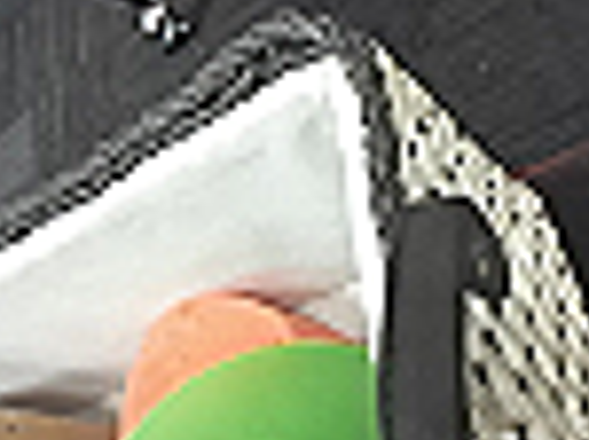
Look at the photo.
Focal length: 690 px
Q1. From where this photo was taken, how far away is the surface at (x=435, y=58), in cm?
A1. Looks like 95.1 cm.

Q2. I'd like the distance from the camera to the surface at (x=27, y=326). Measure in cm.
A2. 34.3 cm.

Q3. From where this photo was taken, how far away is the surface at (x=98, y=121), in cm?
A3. The depth is 145.6 cm.

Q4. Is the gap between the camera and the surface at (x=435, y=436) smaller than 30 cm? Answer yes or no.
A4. Yes.

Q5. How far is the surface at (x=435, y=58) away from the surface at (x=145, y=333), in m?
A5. The distance is about 0.703 m.

